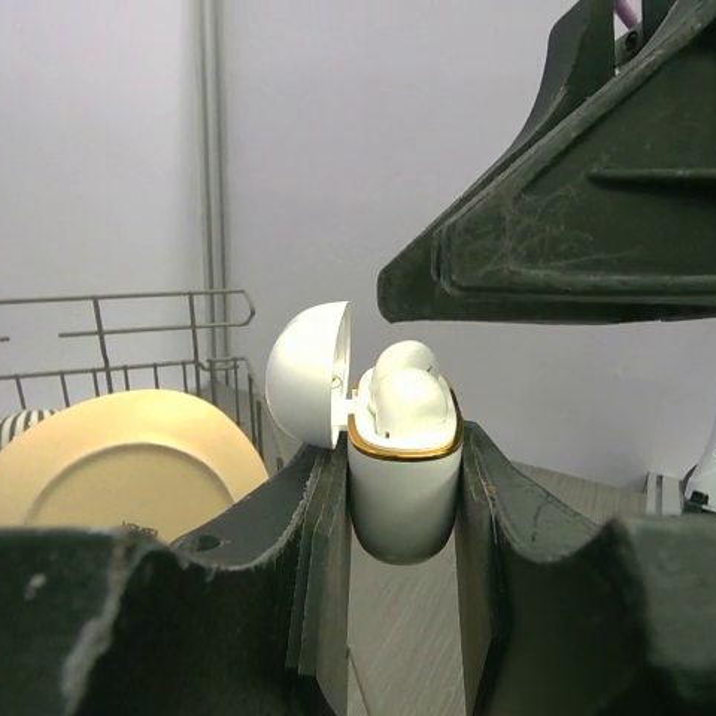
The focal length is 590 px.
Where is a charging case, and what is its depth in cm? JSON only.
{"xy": [402, 421], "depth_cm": 10.9}
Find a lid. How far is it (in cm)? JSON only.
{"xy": [308, 366], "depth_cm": 11.0}
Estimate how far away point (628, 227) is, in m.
0.112
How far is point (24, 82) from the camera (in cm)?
64.6
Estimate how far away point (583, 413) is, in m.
0.802
